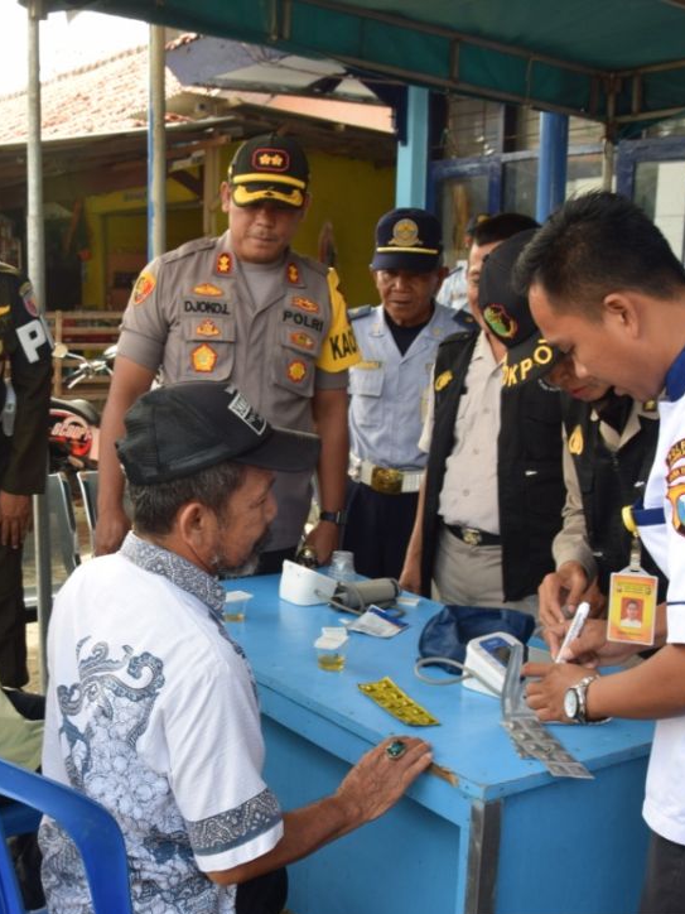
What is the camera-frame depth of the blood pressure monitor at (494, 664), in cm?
217.0
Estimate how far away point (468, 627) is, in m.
2.398
